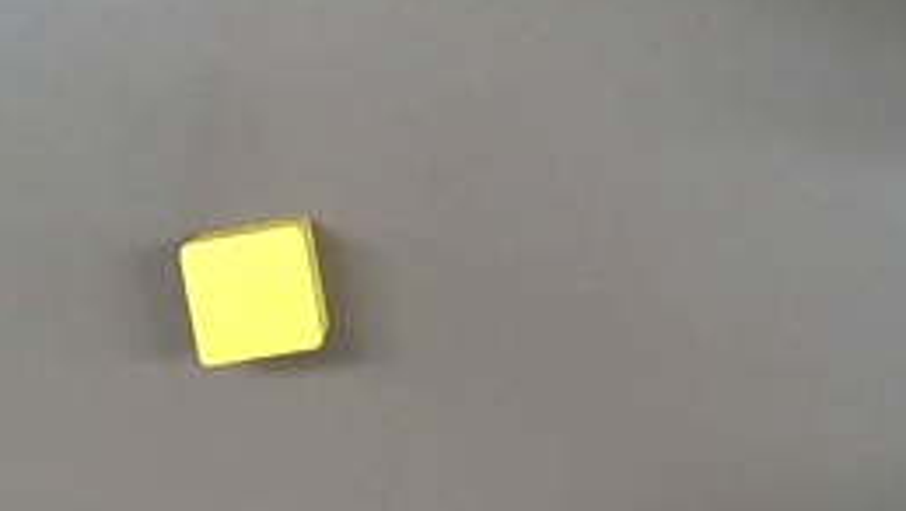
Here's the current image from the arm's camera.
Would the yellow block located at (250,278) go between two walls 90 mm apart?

Yes.

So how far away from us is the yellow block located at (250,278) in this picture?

52.9 cm.

